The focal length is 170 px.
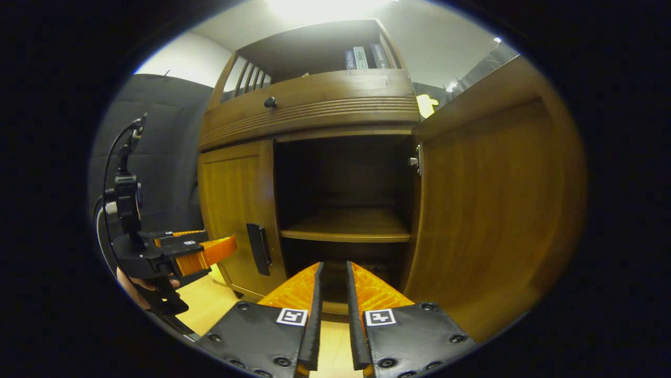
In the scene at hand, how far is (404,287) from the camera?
286 mm

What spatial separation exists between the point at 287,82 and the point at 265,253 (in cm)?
43.0

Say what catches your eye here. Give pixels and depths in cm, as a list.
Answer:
- bare shelf (348, 229): 36.3 cm

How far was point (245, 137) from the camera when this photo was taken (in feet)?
1.017

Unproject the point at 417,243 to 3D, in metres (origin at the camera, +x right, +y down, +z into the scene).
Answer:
(0.141, 0.099, 0.257)

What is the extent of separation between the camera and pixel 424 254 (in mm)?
229

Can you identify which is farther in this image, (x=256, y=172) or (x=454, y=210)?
(x=256, y=172)

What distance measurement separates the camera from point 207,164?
0.333 metres

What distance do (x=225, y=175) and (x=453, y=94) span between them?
4.833ft

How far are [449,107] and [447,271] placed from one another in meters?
0.208

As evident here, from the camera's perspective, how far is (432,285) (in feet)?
0.586

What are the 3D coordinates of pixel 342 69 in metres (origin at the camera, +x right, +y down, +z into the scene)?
(0.029, -0.685, 0.612)

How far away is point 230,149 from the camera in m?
0.317

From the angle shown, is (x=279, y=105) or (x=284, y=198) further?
(x=284, y=198)

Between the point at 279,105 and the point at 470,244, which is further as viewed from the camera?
the point at 279,105

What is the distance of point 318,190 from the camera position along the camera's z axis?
661mm

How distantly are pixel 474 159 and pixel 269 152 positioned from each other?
327mm

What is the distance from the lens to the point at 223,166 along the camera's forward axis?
32.5 cm
